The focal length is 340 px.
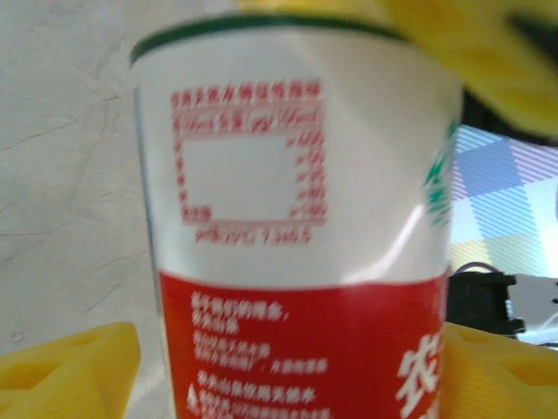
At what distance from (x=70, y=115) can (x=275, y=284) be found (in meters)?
0.221

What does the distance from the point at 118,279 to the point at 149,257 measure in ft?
0.085

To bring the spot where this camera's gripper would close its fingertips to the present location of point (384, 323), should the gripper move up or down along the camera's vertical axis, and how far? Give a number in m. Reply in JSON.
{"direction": "up", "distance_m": 0.018}

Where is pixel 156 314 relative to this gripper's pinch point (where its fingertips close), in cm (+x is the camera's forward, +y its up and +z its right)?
(13.5, -3.4, -7.9)

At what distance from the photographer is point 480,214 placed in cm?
64.9

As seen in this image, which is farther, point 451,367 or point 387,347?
point 451,367

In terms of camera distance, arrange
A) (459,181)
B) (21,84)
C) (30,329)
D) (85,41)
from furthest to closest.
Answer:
(459,181) → (85,41) → (21,84) → (30,329)

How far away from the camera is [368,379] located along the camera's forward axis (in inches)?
2.10

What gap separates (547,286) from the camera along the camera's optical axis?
336 millimetres

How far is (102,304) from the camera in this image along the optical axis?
0.205 metres

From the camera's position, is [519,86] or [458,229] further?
[458,229]

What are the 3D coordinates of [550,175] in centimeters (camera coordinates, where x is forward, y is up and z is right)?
(56.7, 6.0, 46.3)

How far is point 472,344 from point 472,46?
6.2 cm

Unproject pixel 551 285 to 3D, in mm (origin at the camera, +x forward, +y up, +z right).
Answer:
(337, -74, 276)

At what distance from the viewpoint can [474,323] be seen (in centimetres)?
35.2

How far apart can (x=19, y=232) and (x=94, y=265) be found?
0.140 feet

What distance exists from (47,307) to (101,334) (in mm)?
134

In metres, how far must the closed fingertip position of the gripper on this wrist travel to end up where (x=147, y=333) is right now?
0.159

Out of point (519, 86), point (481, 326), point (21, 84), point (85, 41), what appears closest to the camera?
point (519, 86)

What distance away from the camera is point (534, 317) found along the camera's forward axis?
0.327m

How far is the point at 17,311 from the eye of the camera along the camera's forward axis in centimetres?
17.4

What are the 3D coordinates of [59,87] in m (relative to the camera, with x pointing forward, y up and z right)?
(0.214, 0.078, -0.135)

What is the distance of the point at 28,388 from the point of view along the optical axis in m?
0.070

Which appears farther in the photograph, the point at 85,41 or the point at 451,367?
the point at 85,41

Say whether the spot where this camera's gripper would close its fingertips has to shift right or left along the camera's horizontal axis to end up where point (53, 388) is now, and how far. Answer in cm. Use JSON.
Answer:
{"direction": "left", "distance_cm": 4.0}

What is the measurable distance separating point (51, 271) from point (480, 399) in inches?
8.07

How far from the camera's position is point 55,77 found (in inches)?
8.40
